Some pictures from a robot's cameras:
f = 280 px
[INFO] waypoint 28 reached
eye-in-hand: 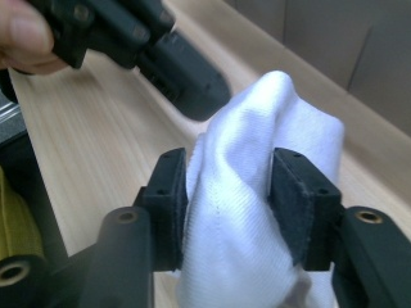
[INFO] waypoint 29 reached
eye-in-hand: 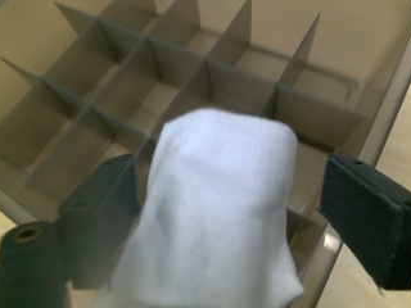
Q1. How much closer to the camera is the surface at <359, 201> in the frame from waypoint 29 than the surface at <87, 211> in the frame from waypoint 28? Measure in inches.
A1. 3.2 inches.

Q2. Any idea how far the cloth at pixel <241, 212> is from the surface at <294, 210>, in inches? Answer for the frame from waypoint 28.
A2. 0.6 inches.

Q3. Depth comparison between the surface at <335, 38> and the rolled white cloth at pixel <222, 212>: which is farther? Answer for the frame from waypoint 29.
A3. The surface at <335, 38>.

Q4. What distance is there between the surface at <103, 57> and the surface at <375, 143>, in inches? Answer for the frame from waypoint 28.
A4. 8.1 inches.

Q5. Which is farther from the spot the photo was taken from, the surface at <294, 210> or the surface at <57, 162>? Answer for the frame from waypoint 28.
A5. The surface at <57, 162>.

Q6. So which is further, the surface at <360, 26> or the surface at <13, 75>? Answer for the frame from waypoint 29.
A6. The surface at <13, 75>.

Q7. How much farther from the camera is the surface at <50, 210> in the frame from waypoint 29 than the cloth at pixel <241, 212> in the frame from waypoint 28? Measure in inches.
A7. 4.0 inches.

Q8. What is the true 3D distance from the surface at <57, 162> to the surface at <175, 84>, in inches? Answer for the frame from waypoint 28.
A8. 4.1 inches.

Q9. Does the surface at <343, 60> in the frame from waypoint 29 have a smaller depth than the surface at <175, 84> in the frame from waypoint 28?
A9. No.

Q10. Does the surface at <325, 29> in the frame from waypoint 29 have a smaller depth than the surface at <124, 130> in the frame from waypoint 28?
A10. No.

